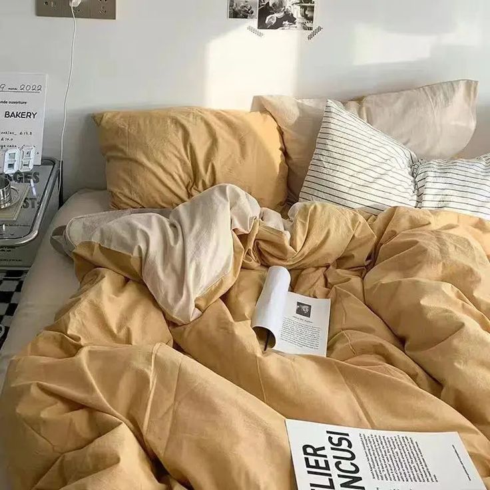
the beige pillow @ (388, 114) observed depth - 3.06 metres
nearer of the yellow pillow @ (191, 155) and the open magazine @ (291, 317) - the open magazine
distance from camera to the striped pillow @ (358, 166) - 2.89 metres
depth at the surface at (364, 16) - 3.03 metres
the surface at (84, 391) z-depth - 2.14 metres
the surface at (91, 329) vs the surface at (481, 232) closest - the surface at (91, 329)
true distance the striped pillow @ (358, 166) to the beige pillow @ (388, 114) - 0.27 metres
